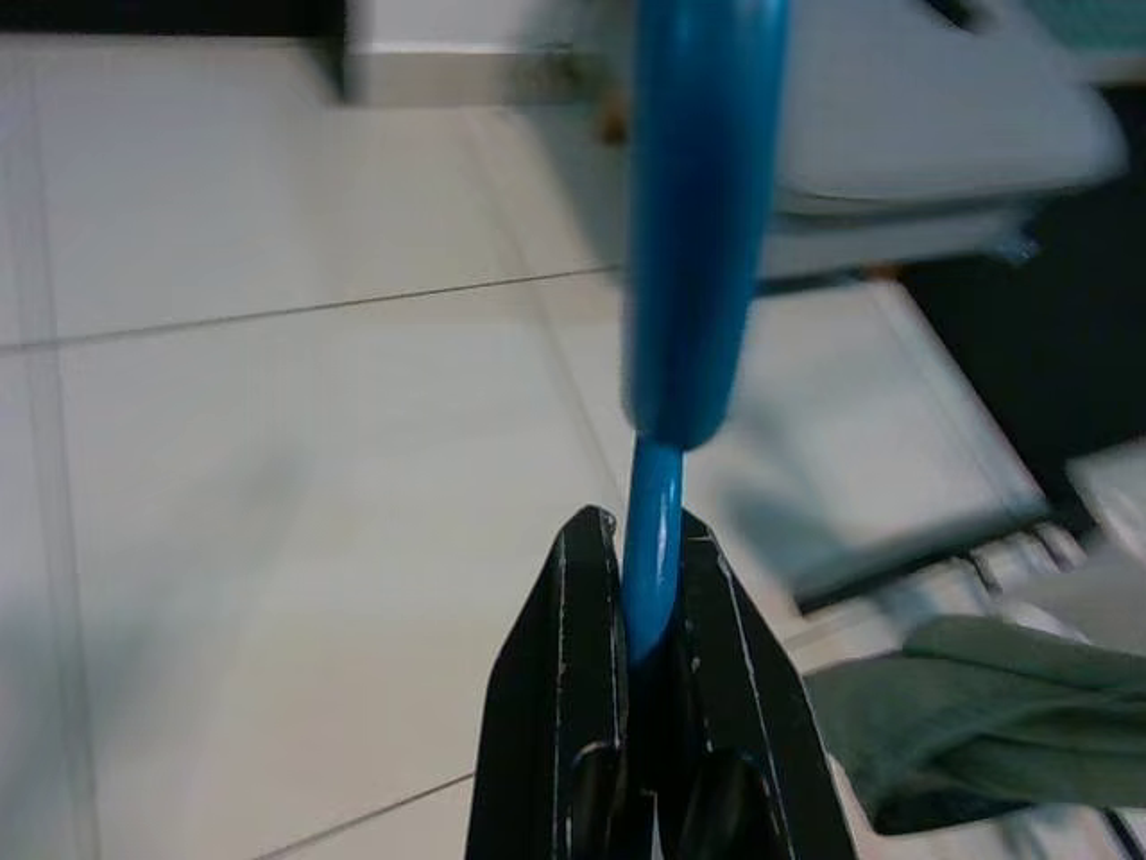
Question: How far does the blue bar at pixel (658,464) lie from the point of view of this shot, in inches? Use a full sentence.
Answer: From the lens, the blue bar at pixel (658,464) is about 3.2 in away.

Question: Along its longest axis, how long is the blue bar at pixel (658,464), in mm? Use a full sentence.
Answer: The estimated length of the blue bar at pixel (658,464) is 23 mm.

